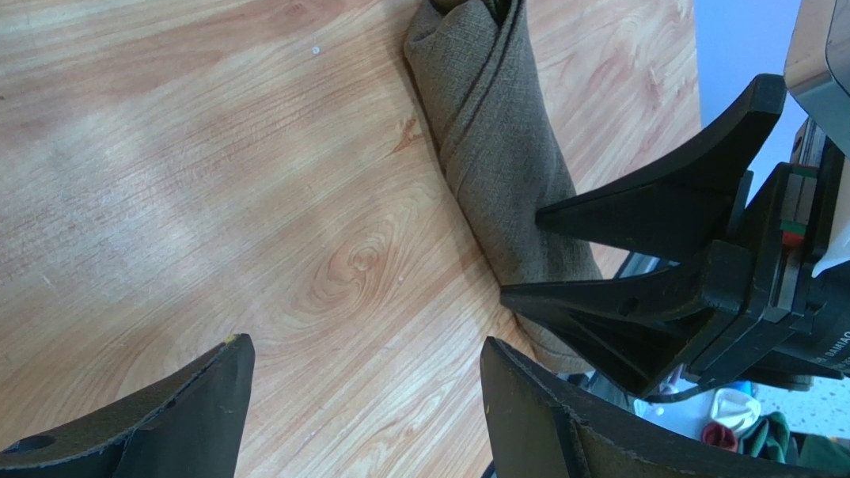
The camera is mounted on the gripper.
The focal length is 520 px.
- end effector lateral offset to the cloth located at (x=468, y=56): 44 mm to the right
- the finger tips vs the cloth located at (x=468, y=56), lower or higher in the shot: lower
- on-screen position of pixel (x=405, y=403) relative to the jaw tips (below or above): below
